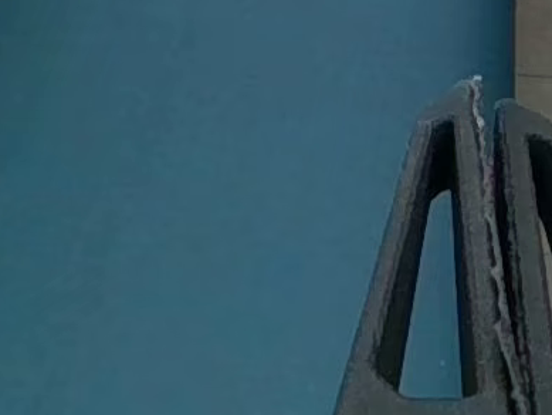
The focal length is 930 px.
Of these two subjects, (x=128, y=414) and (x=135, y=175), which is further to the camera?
(x=135, y=175)

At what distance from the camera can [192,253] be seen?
2.174 feet

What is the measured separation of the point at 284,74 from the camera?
76.0cm

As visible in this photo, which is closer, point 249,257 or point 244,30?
point 249,257

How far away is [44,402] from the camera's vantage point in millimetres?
611

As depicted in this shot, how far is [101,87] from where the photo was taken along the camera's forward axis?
77.7 centimetres

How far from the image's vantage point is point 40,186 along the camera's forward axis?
2.364 ft

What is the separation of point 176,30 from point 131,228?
21.3 centimetres

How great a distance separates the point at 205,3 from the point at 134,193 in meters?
0.217

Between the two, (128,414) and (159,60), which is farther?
(159,60)

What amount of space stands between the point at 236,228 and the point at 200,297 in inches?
2.35

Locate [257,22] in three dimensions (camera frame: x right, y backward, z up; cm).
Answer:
(-1.4, -80.5, 16.3)

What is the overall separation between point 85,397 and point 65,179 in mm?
185

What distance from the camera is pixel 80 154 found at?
0.735 metres

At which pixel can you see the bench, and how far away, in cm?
[122,201], 70.1 cm

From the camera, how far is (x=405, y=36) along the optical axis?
30.48 inches

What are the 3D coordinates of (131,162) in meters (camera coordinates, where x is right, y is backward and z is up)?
(-0.108, -0.721, 0.036)

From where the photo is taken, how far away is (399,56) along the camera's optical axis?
760 millimetres
